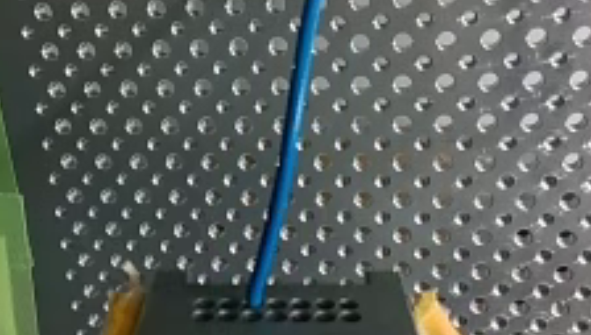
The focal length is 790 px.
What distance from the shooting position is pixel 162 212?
434mm

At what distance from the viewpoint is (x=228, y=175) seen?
0.419 m

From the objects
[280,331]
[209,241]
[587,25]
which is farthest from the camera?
[209,241]

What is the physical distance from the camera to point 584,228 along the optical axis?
0.399 m

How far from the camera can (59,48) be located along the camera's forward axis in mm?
409

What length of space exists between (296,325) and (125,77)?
30.6 cm

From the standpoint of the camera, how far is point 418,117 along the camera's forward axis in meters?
0.393

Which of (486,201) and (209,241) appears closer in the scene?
(486,201)

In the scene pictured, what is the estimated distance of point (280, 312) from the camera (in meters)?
0.129

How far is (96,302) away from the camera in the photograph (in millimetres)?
459

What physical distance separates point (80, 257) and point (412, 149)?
0.199 meters

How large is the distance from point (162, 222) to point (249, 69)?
101 mm

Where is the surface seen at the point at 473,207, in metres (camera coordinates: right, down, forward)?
(0.090, 0.020, 0.404)

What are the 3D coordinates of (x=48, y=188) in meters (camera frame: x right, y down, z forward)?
(-0.138, 0.012, 0.438)

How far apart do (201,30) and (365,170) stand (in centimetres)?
10.8

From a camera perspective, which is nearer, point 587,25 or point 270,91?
point 587,25

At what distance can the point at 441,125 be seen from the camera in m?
0.395

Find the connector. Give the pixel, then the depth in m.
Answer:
(278, 328), 0.125 m

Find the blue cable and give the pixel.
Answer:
[296, 120]
